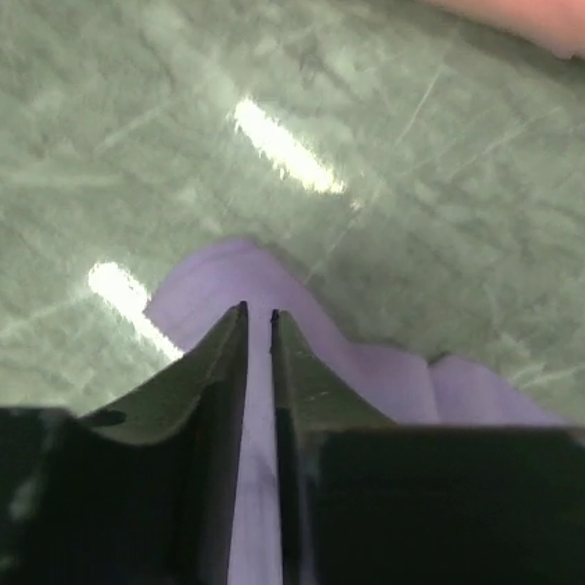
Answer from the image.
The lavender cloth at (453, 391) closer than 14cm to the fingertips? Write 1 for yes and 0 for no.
1
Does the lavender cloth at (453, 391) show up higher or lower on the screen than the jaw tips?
lower
